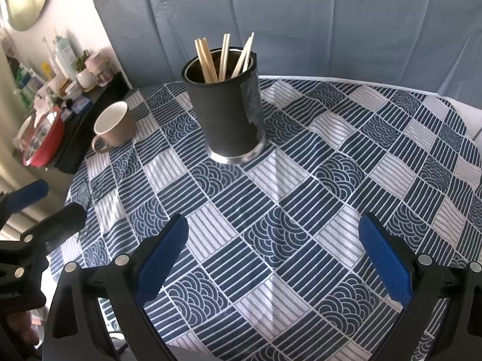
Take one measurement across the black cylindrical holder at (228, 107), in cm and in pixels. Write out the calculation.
Physical size ~ 9.9 cm
Opposite edges: (195, 113), (261, 105)
Size in pixels = sqrt((261 - 195)**2 + (113 - 105)**2) = 66 px
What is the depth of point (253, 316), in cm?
22.1
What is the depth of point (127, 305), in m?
0.043
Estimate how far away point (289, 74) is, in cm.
49.3
